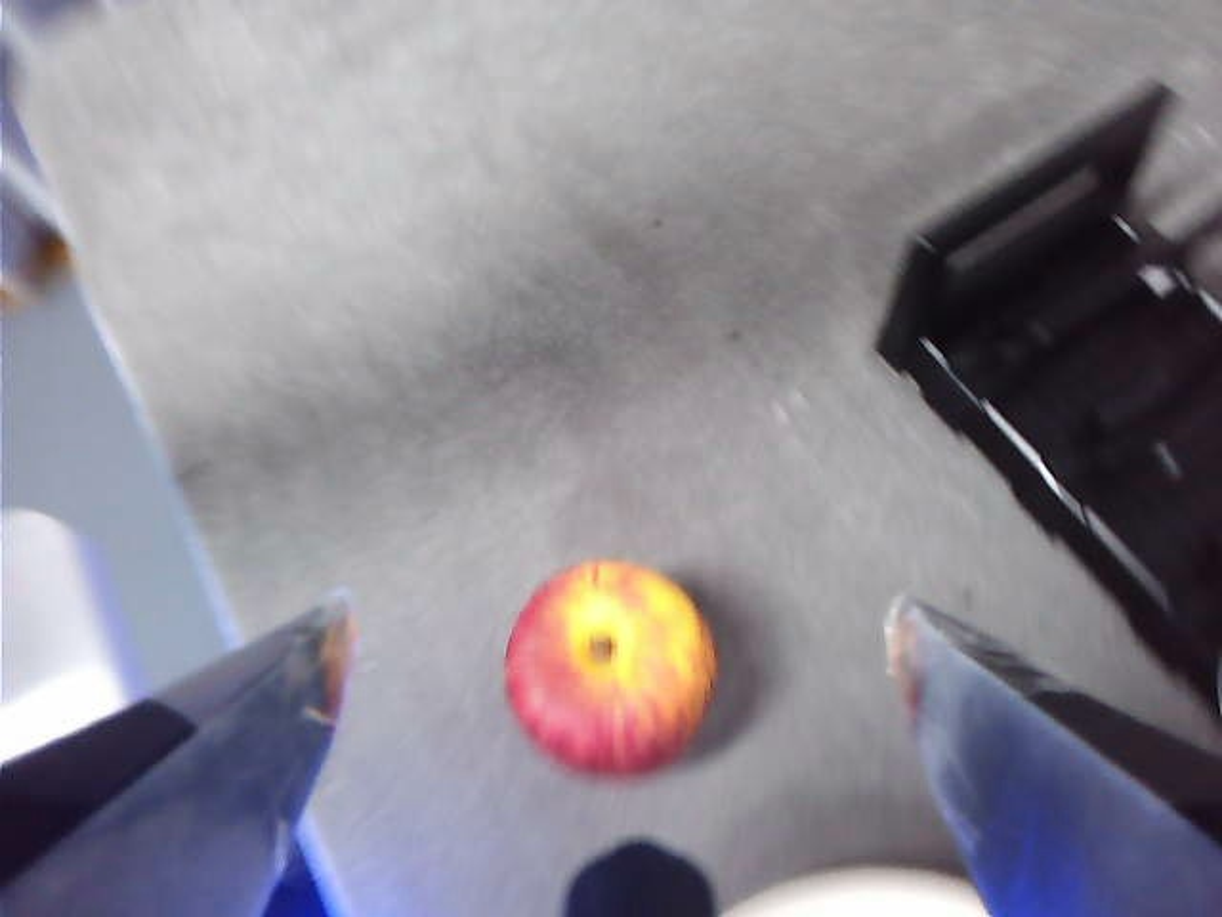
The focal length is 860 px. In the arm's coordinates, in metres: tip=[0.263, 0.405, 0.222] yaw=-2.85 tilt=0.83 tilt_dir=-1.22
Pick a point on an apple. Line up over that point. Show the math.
Apple: at (611, 665)
Where the gripper would land: (651, 750)
Error right in the image ~ -0.011 m
Error up in the image ~ 0.024 m
Image right, in the arm's axes = (cos(yaw), sin(yaw)) = (cos(-2.85), sin(-2.85)) = (-0.958, -0.287)
Image up, in the arm's axes = (-sin(yaw), cos(yaw)) = (0.287, -0.958)
Move = error right * image right + error up * image up = -0.011 * (-0.958, -0.287) + 0.024 * (0.287, -0.958) = (0.017, -0.020) m
Target = tip + move = (0.263, 0.405) + (0.017, -0.020) = (0.280, 0.385) m
Distance to move = sqrt(0.017**2 + (-0.020)**2) = 0.026 m
Lined up to begin with (within 0.02 m)? 0.026 >= 0.02, so no
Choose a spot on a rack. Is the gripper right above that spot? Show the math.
Rack: at (1072, 363)
Where the gripper would land: (651, 750)
Error right in the image ~ 0.167 m
Error up in the image ~ 0.148 m
Image right, in the arm's axes = (cos(yaw), sin(yaw)) = (cos(-2.85), sin(-2.85)) = (-0.958, -0.287)
Image up, in the arm's axes = (-sin(yaw), cos(yaw)) = (0.287, -0.958)
Move = error right * image right + error up * image up = 0.167 * (-0.958, -0.287) + 0.148 * (0.287, -0.958) = (-0.118, -0.190) m
Target = tip + move = (0.263, 0.405) + (-0.118, -0.190) = (0.145, 0.215) m
Distance to move = sqrt((-0.118)**2 + (-0.190)**2) = 0.224 m
Lined up (within 0.02 m)? 0.224 >= 0.02, so no
